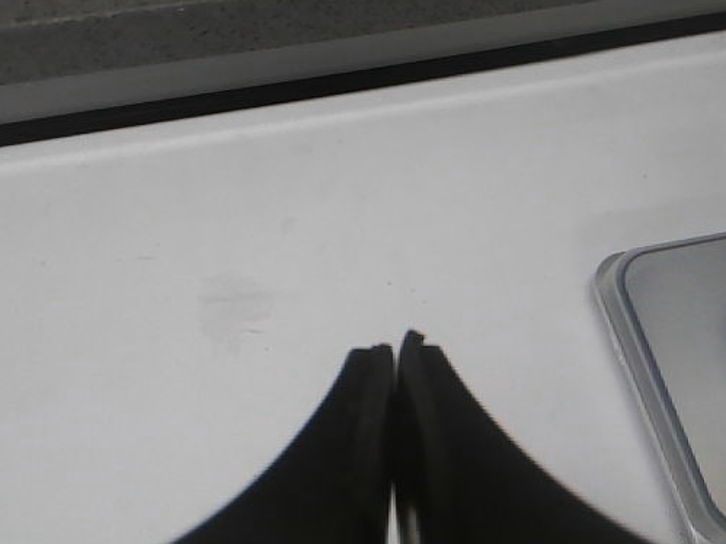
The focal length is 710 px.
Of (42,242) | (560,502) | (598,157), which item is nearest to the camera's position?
(560,502)

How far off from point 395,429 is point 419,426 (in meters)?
0.02

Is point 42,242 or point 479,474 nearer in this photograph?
point 479,474

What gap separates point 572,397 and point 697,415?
61mm

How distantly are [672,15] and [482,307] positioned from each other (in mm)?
254

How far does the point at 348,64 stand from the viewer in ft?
1.46

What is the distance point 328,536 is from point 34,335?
358 mm

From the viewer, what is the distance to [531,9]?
40.5 centimetres

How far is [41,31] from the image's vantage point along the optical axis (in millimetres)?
352

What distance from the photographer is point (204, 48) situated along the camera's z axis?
1.257 ft

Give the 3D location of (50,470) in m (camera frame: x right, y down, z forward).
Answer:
(-0.149, 0.094, 0.356)

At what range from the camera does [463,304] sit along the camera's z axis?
394 mm

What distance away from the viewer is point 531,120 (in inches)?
17.55

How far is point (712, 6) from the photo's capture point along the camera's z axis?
1.539 ft

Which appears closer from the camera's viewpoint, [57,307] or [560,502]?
[560,502]

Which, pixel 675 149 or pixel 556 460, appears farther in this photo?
pixel 675 149

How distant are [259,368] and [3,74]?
0.659 feet

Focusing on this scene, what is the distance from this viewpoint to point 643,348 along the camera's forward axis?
0.35 metres

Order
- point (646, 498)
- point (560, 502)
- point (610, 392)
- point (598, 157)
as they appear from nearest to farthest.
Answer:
point (560, 502) → point (646, 498) → point (610, 392) → point (598, 157)

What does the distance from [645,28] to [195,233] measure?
0.33 m

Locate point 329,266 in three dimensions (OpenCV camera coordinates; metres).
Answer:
(-0.019, -0.003, 0.403)

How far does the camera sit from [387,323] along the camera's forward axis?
0.39 meters

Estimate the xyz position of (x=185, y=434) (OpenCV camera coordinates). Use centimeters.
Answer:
(-8.7, 8.0, 36.4)
